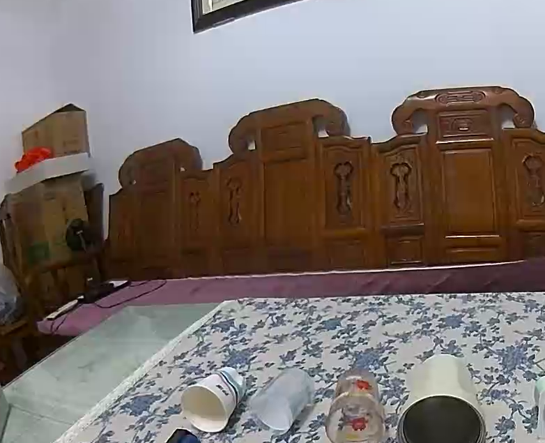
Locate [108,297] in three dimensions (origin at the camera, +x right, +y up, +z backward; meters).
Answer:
(-0.760, -0.304, -1.845)

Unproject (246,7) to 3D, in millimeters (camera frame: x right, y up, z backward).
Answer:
(-169, 981, -1797)

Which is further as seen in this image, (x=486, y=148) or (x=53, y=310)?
(x=53, y=310)

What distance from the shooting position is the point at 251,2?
178.1 centimetres

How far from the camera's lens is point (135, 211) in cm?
214.4

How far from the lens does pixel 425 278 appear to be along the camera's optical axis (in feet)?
4.285

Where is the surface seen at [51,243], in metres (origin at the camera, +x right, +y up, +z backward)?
(-1.127, -0.050, -1.978)

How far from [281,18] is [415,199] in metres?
0.984

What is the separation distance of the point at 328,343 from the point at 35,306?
5.417 ft

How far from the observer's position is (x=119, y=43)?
217.2 centimetres

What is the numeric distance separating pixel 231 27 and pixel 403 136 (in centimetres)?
96.1

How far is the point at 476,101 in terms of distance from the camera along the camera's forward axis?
1.409 meters

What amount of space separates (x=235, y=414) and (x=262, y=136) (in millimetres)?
1402

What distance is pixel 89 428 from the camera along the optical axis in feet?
1.906

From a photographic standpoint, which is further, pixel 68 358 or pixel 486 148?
pixel 486 148

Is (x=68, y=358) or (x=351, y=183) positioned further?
(x=351, y=183)

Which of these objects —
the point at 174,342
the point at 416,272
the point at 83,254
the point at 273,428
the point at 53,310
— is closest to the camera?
the point at 273,428

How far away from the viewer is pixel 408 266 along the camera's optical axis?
1.495m

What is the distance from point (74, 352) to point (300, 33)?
57.27 inches

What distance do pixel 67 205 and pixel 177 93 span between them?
2.616 feet

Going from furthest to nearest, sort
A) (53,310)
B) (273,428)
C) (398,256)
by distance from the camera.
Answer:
(53,310), (398,256), (273,428)

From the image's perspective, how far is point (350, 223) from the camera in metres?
1.617

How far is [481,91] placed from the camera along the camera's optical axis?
140.1 cm
